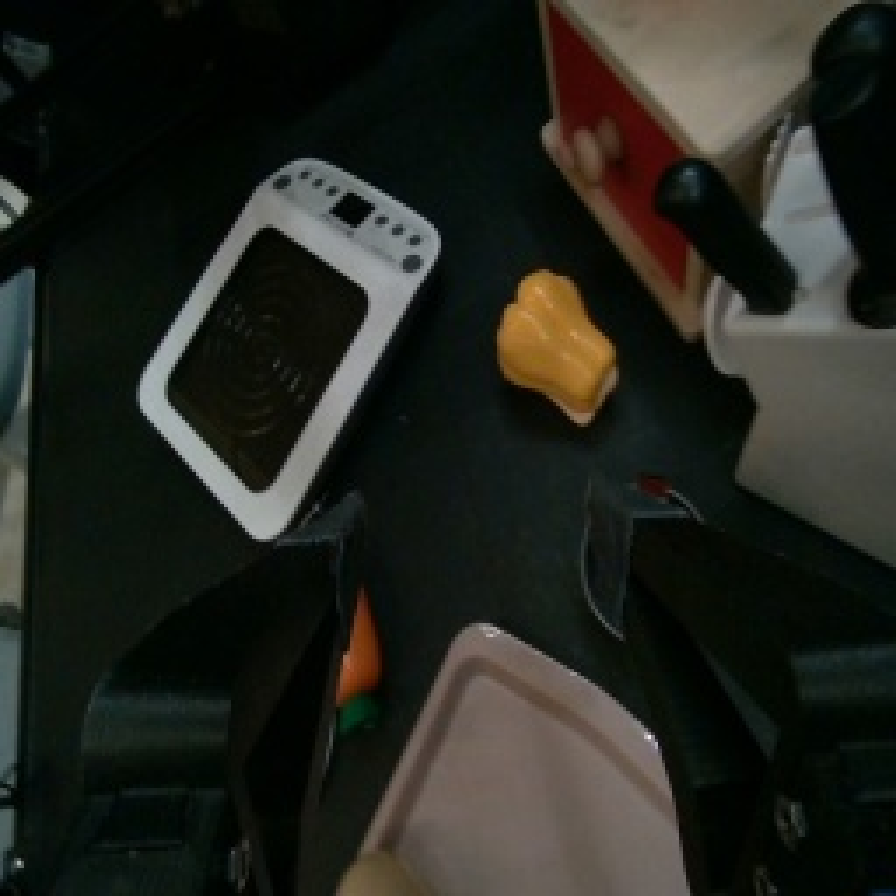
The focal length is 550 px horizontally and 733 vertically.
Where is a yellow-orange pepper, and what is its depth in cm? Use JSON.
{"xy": [551, 344], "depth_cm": 28.0}
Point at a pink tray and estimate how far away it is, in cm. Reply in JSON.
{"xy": [526, 754], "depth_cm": 26.7}
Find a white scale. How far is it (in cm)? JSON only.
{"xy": [292, 334], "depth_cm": 34.7}
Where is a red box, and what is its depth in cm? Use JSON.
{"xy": [719, 124], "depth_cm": 20.6}
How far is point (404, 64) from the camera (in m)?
0.431
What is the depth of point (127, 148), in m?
0.505
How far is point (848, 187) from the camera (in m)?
0.132
